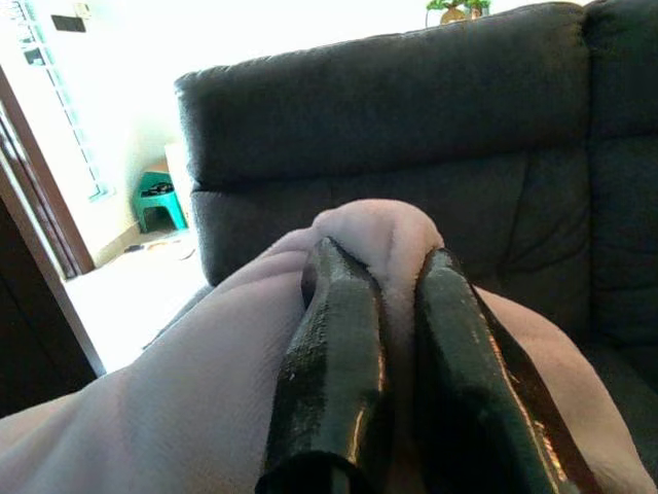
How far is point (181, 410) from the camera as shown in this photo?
0.253ft

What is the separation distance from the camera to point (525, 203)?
0.620 m

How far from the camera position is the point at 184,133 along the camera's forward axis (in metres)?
0.705

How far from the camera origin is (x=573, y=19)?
57.7 cm

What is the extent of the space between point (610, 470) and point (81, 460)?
98 millimetres

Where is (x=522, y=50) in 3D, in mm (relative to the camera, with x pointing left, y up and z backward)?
(-276, 258, -581)

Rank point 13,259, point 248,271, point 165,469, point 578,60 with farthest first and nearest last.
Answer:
point 13,259, point 578,60, point 248,271, point 165,469

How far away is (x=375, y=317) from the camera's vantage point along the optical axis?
6.4 cm

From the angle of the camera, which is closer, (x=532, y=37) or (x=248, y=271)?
(x=248, y=271)

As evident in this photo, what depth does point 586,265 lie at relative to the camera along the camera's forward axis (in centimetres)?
62.5

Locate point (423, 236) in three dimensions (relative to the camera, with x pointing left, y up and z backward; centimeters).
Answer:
(-2.0, 0.0, -8.7)

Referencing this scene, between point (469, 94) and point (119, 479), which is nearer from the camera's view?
point (119, 479)

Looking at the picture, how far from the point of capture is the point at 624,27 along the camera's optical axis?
57.6 cm

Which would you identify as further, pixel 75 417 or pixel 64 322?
pixel 64 322

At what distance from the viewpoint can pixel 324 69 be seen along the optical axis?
626 millimetres

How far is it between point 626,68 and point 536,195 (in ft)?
0.683

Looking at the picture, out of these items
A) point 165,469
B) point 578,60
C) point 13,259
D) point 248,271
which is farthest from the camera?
point 13,259

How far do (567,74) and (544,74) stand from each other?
31mm

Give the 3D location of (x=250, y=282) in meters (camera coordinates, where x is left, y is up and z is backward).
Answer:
(0.019, -0.012, -0.103)

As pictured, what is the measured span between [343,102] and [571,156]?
0.352 meters

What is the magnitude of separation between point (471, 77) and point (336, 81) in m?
0.195

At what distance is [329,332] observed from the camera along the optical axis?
2.38 inches

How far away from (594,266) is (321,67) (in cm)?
51.8
